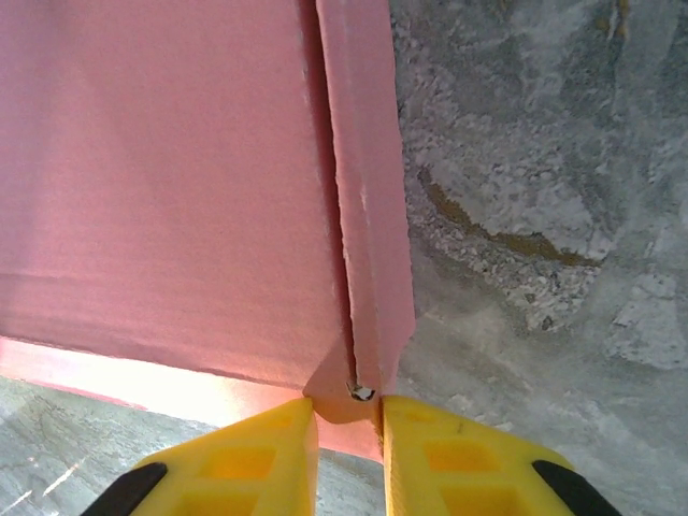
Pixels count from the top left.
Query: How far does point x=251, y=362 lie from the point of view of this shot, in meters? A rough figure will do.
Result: 0.11 meters
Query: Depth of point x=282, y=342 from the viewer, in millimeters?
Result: 99 millimeters
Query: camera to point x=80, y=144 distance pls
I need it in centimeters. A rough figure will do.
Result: 12 centimeters
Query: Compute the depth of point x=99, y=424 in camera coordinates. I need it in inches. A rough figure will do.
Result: 7 inches
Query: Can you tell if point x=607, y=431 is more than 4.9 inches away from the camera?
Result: No
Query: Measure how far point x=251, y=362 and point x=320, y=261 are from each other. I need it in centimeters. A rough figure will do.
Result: 4 centimeters
